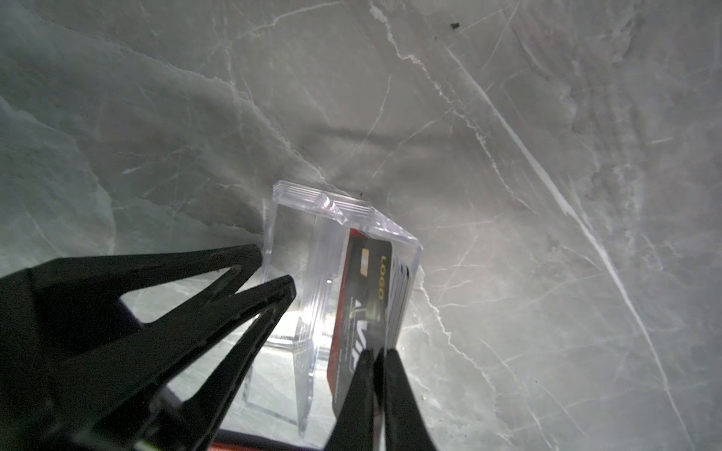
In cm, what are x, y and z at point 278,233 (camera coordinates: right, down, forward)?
(-6.1, 0.9, 16.1)

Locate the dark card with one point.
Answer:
[371,281]

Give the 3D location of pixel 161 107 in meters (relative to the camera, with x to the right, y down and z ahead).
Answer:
(-0.126, -0.061, 0.148)

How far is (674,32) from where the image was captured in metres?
0.146

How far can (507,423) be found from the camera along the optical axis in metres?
0.188

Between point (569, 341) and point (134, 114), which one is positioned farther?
point (569, 341)

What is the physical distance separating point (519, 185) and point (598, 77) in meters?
0.072

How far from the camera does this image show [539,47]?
0.480 ft

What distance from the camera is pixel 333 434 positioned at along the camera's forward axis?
0.196 ft

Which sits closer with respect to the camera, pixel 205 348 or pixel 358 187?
pixel 205 348

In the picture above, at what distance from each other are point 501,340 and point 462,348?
0.028m

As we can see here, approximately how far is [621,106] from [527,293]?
4.76 inches

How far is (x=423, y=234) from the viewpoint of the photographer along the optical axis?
16.3 centimetres

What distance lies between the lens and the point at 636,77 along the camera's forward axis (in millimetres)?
150

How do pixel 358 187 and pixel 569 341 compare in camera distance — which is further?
pixel 569 341

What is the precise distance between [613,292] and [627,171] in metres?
0.076

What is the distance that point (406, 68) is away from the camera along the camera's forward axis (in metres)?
0.147

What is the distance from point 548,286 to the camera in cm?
17.1
